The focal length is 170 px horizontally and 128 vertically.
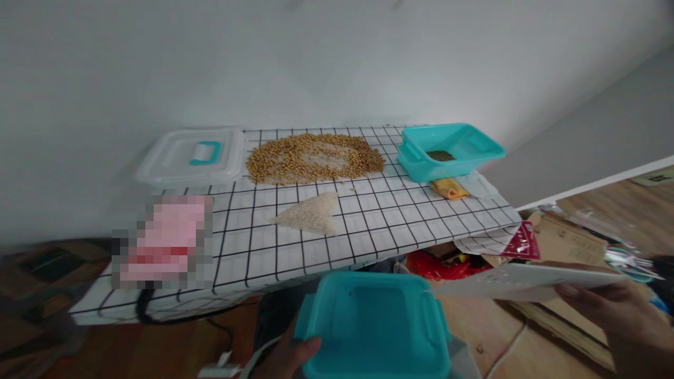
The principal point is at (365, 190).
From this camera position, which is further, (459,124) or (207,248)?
(459,124)

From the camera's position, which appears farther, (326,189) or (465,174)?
(465,174)

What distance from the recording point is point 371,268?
44.1cm

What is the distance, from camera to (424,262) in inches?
34.90

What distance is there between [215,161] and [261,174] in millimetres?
89

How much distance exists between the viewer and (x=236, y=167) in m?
0.33

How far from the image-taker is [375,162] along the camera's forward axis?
0.40 meters

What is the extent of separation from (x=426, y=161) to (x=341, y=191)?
0.18m

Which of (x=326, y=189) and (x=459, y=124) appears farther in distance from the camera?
(x=459, y=124)

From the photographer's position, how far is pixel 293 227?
282mm

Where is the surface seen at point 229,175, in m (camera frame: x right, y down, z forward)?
(-0.258, -0.038, 0.317)

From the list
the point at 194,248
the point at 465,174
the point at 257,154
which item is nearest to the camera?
the point at 194,248

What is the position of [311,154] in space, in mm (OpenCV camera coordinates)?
(-114, -103, 356)

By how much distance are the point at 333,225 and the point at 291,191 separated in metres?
0.12

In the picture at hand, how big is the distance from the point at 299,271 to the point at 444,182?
35.7 centimetres

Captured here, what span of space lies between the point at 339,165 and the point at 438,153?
276 mm

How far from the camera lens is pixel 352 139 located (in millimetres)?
444

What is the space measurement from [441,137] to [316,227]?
0.41m

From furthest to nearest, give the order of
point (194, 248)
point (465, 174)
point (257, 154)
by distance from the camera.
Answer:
point (465, 174)
point (257, 154)
point (194, 248)

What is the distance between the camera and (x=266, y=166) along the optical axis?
34.1cm

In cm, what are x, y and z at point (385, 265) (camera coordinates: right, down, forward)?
(5.5, 26.9, 45.4)

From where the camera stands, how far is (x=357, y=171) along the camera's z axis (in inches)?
14.70

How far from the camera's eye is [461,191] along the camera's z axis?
0.35 metres
